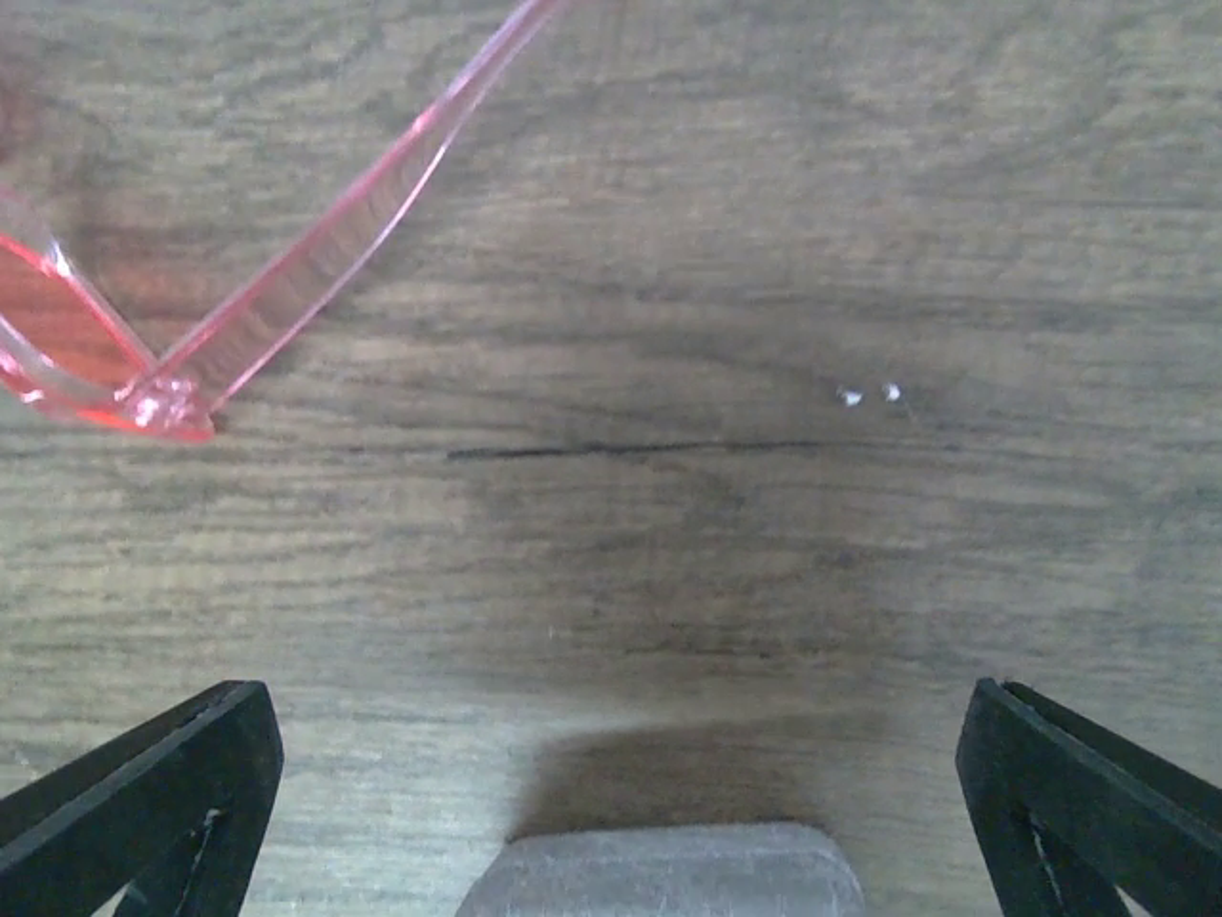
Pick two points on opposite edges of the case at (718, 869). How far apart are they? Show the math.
True size ≈ 6.5 cm
Opposite edges: (489, 869), (850, 869)
Apparent size = 850 - 489 = 361 px
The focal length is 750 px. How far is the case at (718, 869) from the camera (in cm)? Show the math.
Depth = focal length × true size / apparent size = 750 × 6.5 / 361 = 13.5 cm
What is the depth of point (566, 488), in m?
0.152
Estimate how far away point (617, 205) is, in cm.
15.8
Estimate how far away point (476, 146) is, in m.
0.163
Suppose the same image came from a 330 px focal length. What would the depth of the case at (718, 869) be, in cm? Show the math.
Depth = focal length × true size / apparent size = 330 × 6.5 / 361 = 5.9 cm
